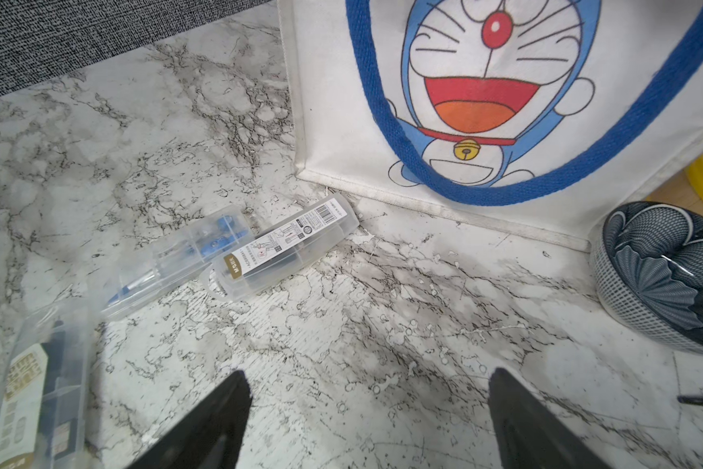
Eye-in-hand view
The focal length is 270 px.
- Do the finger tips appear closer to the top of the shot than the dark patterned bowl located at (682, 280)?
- No
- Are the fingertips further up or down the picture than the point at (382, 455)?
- Up
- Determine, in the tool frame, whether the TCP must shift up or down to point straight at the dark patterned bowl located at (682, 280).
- Down
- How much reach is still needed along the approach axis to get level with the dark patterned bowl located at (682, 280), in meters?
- 0.127 m
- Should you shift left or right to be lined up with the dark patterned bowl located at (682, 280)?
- Right
